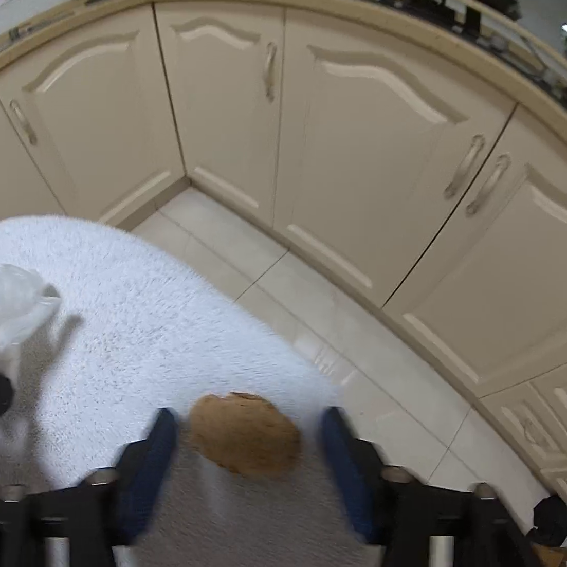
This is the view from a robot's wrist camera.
More than 20 millimetres wide: is that true of the flat brown scrap at (245, 433)?
yes
